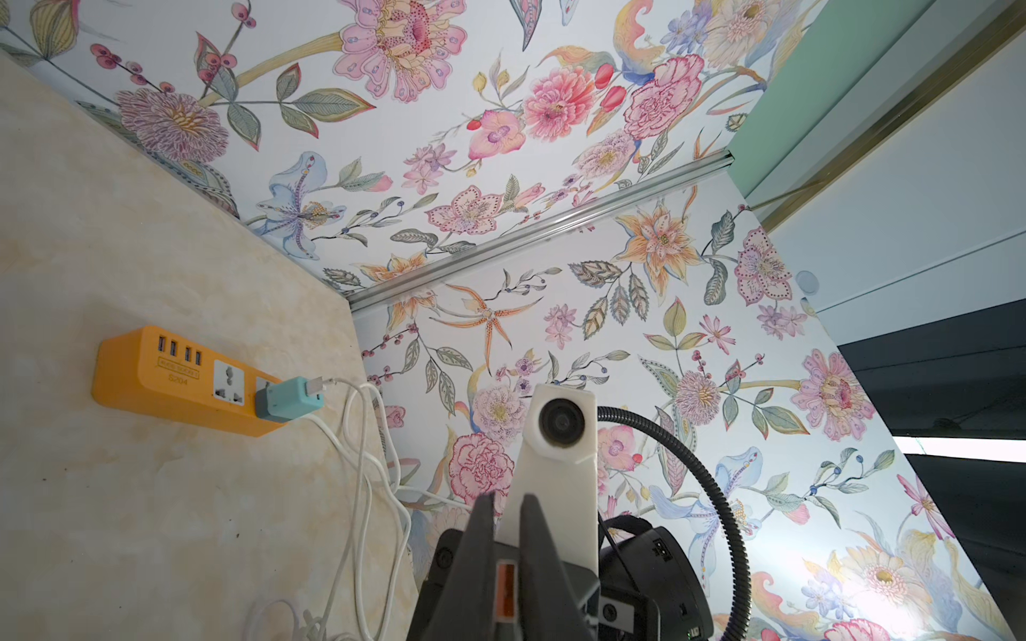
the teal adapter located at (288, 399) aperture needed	0.04 metres
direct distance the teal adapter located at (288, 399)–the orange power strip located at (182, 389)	0.08 metres
